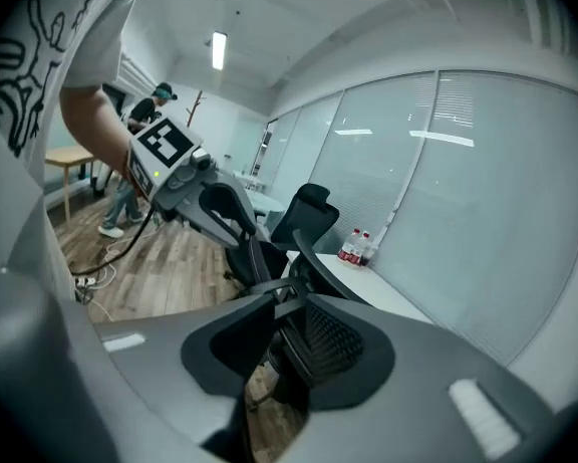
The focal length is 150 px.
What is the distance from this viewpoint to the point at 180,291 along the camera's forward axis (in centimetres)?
113.2

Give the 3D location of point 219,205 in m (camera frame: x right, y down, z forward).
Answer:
(-0.122, -0.045, 0.251)

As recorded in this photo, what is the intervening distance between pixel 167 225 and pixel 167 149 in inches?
90.77

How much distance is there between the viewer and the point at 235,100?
3.280 metres

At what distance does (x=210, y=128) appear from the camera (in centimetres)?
341.8

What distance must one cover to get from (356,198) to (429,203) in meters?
0.579

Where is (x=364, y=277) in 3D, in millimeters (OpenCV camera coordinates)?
(459, 286, 847)

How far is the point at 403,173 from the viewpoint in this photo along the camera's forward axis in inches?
33.69

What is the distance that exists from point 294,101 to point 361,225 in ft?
9.891

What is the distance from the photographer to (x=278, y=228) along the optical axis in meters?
1.454

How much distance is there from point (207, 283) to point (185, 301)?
0.293m

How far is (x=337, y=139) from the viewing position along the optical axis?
4.798ft

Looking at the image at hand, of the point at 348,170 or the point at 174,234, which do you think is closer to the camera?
the point at 348,170

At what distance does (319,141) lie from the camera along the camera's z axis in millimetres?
1733

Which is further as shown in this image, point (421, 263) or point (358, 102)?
point (358, 102)

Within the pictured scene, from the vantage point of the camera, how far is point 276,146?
3.019 meters

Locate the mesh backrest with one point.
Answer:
(309, 315)
